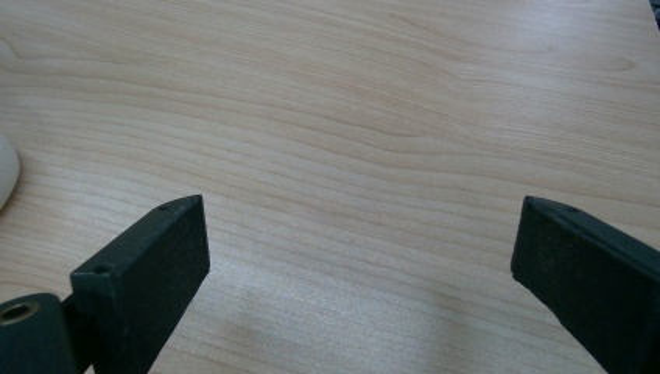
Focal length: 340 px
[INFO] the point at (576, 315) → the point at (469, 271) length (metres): 0.05
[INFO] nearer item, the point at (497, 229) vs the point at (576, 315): point at (576, 315)
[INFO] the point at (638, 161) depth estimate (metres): 0.15
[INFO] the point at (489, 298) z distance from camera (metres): 0.11
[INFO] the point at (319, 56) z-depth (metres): 0.18
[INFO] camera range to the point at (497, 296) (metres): 0.11
